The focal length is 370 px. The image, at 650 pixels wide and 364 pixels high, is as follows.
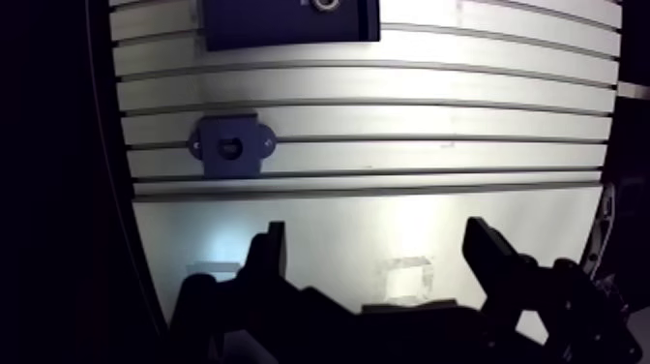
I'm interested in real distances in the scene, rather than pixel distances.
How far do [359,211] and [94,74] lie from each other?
422 mm

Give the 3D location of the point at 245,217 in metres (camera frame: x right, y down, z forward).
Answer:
(-0.093, 0.045, 0.524)

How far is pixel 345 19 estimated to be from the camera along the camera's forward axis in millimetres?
424

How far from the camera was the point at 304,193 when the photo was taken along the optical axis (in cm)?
52.0

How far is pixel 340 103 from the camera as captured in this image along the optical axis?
479 millimetres

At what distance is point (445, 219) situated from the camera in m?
0.534

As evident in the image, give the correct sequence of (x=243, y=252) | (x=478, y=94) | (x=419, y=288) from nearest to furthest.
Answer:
(x=478, y=94) → (x=243, y=252) → (x=419, y=288)

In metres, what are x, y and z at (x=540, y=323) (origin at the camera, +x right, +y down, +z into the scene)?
(0.492, 0.296, 0.646)

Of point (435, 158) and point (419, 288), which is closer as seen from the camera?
point (435, 158)

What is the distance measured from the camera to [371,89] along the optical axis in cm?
46.7

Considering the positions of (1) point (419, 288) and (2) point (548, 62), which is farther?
(1) point (419, 288)

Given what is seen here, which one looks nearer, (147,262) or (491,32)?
(491,32)

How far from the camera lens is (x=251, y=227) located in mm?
530

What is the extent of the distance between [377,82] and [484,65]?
158mm

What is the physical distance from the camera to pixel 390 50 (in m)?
0.448

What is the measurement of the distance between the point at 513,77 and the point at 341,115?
0.259 meters

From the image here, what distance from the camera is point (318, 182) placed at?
517 millimetres

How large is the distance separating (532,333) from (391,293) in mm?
386

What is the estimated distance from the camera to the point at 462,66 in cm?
46.0

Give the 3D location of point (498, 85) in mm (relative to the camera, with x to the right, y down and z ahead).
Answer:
(266, -142, 466)

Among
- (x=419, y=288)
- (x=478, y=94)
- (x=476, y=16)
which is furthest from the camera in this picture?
(x=419, y=288)

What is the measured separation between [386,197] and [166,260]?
0.349 meters

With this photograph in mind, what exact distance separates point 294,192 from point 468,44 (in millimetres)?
319
